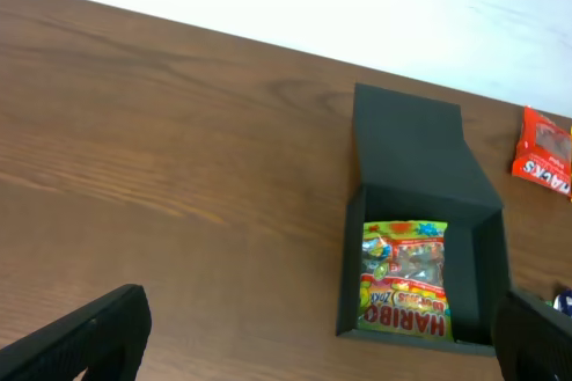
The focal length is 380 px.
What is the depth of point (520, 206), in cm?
61.2
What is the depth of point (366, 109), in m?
0.645
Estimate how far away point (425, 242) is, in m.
0.519
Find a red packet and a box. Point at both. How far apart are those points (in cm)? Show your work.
Red packet: pixel (541, 166), depth ~ 61.5 cm
Box: pixel (423, 182), depth ~ 51.1 cm
Difference in the image plane ~ 22.6 cm
Depth difference = 61.5 - 51.1 = 10.4 cm
Total distance = sqrt(difference in the image plane**2 + depth difference**2) = sqrt(22.6**2 + 10.4**2) = 24.9 cm
